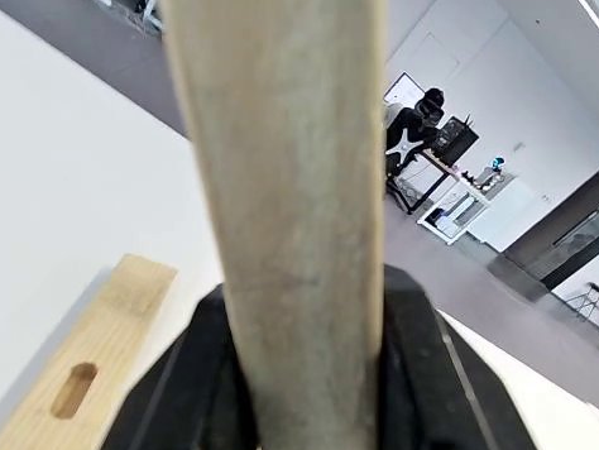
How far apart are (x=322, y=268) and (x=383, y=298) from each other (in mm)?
21

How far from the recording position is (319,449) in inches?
2.56

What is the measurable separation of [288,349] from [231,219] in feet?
0.072

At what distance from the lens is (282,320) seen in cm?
5.7

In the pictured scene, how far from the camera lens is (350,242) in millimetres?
55

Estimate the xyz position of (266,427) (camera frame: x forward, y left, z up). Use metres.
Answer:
(0.064, 0.006, -0.036)

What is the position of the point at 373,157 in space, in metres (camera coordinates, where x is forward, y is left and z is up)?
(0.056, -0.010, 0.009)

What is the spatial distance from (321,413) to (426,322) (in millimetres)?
24

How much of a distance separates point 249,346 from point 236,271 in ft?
0.042

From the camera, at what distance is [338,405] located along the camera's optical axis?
6.2 cm

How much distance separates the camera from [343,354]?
0.192ft

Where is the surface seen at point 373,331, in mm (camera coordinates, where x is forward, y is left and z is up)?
(60, -12, -17)

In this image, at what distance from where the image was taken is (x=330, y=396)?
6.1 centimetres

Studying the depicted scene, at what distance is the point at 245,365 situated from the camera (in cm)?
6.0

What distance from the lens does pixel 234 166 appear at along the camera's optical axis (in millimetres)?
53

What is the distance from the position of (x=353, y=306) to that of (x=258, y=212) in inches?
0.79

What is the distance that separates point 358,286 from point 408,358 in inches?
0.53

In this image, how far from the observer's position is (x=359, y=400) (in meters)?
0.062
